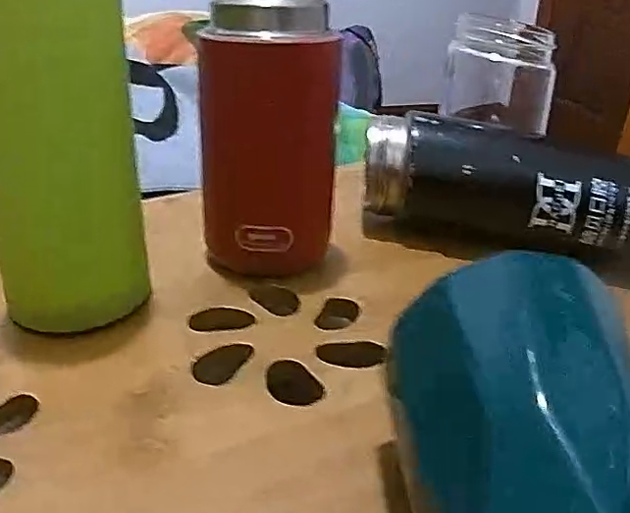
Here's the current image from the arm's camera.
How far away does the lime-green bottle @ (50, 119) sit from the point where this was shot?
The lime-green bottle @ (50, 119) sits about 191 millimeters away.

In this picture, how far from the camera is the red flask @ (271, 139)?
243 millimeters from the camera.

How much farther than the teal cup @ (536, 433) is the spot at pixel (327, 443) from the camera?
I'd say 73 millimeters.

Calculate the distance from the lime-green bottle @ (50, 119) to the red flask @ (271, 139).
I'd say 88 millimeters.

